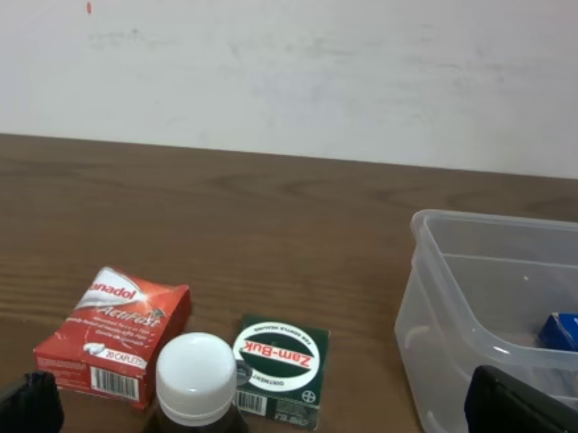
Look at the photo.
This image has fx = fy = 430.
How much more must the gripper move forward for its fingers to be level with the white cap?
Approx. 5.1 centimeters.
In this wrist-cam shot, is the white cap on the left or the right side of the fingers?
Left.
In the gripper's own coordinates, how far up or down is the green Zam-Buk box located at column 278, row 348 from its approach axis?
11.5 centimeters down.
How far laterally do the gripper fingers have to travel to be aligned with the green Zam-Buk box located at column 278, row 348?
1.7 centimeters right.
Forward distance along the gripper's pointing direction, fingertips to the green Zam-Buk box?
Approx. 14.9 centimeters.
